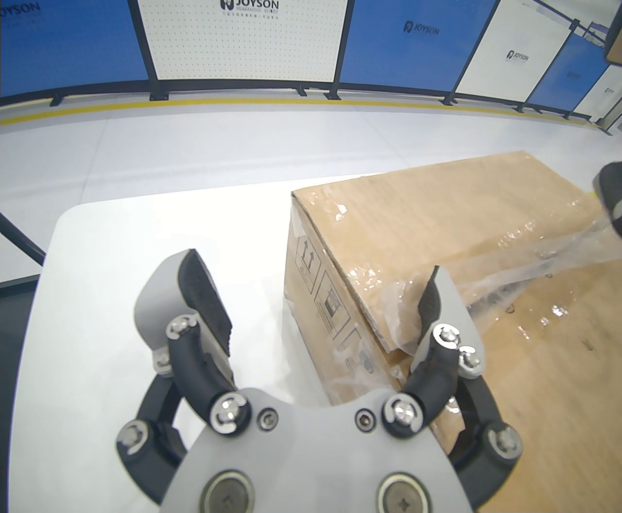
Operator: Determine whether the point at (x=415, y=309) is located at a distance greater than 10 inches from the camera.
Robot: no
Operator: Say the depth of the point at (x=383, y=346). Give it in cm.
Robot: roughly 10.6 centimeters
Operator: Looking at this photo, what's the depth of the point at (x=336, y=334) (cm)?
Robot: roughly 15.4 centimeters
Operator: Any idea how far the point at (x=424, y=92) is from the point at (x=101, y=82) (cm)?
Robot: roughly 292.4 centimeters
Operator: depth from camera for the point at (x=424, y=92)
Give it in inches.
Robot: roughly 96.4 inches
